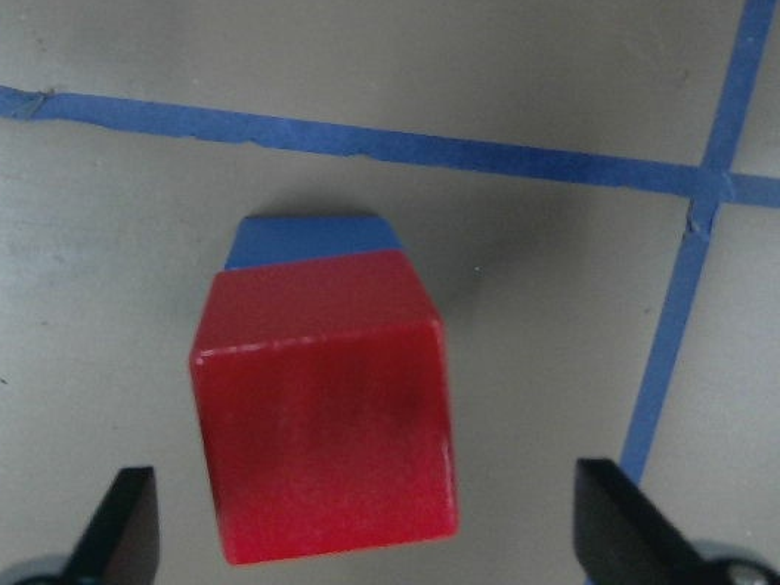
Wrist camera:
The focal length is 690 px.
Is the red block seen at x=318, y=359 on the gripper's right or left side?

Left

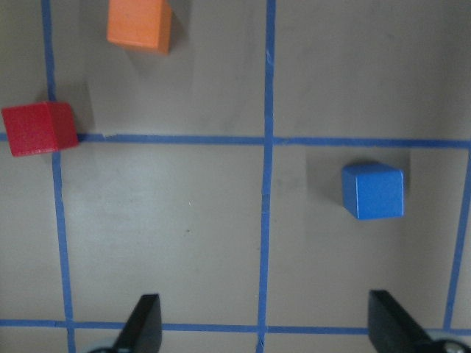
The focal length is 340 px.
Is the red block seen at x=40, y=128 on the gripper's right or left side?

Left

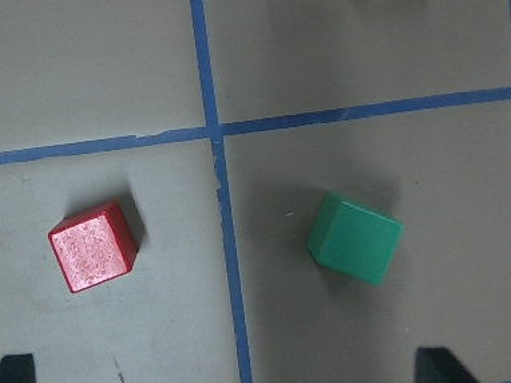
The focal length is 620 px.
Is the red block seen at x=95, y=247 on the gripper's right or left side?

Left

